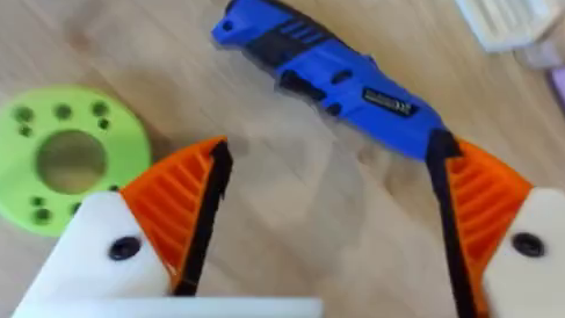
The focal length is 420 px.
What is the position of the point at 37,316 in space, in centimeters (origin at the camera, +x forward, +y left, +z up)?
(10.5, 5.7, -3.7)

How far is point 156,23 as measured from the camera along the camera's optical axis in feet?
0.96

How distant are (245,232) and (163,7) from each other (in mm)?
169

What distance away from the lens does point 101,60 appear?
0.921 ft

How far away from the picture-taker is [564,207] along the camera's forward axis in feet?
0.40

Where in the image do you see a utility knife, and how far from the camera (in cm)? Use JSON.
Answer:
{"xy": [328, 73], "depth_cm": 29.6}

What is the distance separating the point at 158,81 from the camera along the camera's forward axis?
29.4 centimetres

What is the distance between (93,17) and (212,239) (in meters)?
0.17

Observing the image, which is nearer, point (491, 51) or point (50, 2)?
point (50, 2)

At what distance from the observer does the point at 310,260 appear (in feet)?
1.10

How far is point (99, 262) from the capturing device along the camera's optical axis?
0.12m

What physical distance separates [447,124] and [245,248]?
0.711 feet

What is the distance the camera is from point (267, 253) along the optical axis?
32.3cm

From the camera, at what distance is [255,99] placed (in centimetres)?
31.9

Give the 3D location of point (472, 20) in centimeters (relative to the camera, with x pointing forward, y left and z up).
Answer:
(38.3, -17.9, 13.1)

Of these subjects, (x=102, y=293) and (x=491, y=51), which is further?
(x=491, y=51)

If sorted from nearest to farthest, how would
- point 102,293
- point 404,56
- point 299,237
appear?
1. point 102,293
2. point 299,237
3. point 404,56

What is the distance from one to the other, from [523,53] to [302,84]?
0.820 ft
